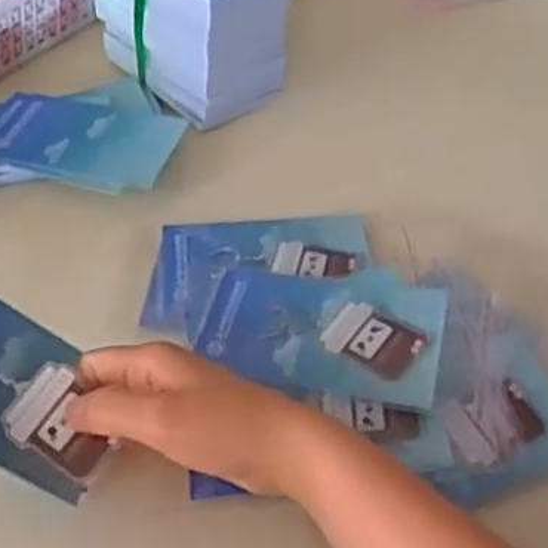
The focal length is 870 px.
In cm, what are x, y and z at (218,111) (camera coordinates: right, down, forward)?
(-4.2, -12.4, 65.1)

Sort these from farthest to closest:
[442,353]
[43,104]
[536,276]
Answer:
[43,104] → [536,276] → [442,353]

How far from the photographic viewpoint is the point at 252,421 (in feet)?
1.282

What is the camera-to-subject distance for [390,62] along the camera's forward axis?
710mm

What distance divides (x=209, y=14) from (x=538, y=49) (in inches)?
12.10

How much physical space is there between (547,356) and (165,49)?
352mm

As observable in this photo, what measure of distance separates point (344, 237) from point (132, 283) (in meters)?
0.142

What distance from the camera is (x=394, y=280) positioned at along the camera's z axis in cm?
52.4

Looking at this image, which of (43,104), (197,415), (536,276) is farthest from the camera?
(43,104)

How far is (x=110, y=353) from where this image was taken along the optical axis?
42.1 cm

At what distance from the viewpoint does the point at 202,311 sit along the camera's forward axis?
1.716ft

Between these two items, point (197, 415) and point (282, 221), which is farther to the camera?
point (282, 221)

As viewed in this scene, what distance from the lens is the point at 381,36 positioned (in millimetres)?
724

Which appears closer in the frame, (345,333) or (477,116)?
(345,333)

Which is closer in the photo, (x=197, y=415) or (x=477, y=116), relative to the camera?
(x=197, y=415)

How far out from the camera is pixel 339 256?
0.559 metres

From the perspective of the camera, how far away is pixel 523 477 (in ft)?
1.489

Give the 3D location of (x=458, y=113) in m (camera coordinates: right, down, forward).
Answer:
(0.146, -0.128, 0.687)

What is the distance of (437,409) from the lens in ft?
1.528

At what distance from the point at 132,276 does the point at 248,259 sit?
2.95 inches

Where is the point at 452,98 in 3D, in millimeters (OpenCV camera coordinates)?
(144, -142, 696)

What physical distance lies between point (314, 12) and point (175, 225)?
0.266 meters
